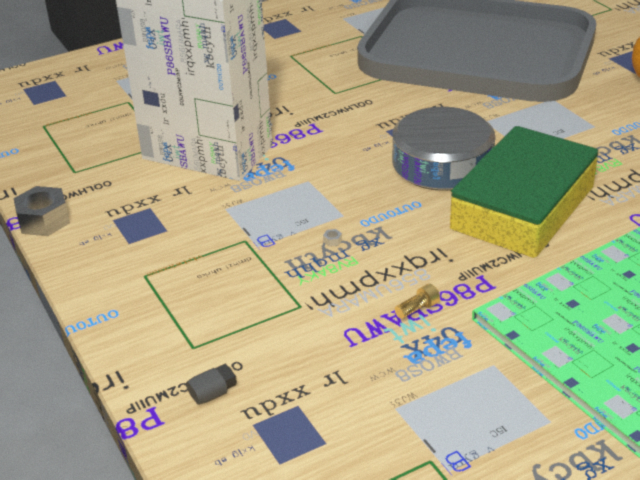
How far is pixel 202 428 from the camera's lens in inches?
25.59

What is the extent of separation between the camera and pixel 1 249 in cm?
208.6

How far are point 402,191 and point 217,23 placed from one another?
0.662 feet

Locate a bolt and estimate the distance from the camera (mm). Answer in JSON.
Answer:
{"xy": [419, 300], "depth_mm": 724}

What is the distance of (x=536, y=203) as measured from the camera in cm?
76.7

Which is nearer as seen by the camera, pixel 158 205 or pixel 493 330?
pixel 493 330

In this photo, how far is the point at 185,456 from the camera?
63.2 centimetres

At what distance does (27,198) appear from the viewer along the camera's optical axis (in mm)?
829

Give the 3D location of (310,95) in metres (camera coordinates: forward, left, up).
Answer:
(0.985, 0.009, 0.137)

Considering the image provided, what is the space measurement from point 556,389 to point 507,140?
24.7 centimetres

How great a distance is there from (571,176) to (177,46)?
1.057 feet

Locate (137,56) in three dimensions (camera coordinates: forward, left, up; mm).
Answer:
(840, 148, 148)

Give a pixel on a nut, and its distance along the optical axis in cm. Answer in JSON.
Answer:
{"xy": [41, 211], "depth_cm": 81.1}

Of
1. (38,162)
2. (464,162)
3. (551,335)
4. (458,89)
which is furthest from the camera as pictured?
(458,89)

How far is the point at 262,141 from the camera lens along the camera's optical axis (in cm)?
89.4

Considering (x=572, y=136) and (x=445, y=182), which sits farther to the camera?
(x=572, y=136)

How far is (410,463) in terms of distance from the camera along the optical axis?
62.1cm

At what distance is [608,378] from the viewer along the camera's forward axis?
2.161ft

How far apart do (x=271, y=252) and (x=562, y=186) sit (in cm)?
22.6
